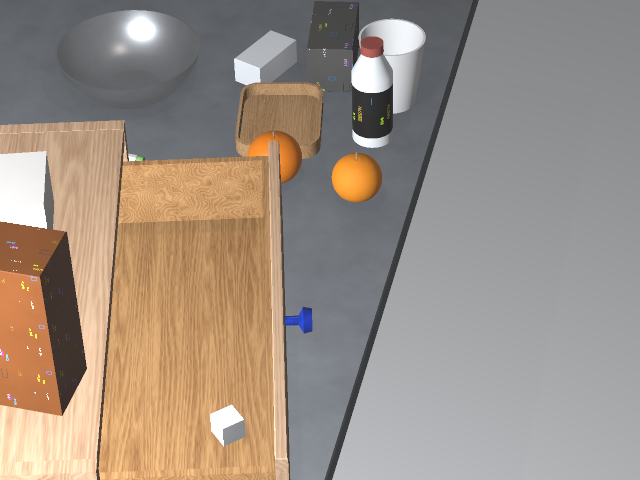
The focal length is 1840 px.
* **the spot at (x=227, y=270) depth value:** 2.02 meters
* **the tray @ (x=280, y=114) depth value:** 2.48 meters
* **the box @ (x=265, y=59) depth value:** 2.52 meters
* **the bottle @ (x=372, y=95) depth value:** 2.37 meters
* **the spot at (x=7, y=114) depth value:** 2.50 meters
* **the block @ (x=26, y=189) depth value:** 1.84 meters
